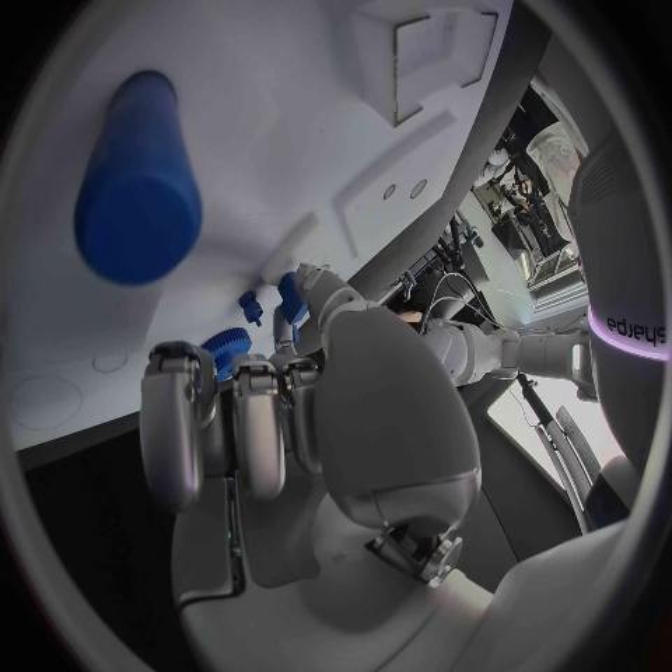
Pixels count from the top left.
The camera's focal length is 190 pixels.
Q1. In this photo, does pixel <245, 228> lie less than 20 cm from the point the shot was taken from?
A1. Yep

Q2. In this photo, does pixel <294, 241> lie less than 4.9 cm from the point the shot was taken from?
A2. Nope

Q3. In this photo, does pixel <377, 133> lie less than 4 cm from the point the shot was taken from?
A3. Nope

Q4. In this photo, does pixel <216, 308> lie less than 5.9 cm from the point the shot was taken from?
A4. Nope

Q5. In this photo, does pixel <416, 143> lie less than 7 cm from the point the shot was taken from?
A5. Nope

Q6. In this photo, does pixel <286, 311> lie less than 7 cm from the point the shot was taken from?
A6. Nope

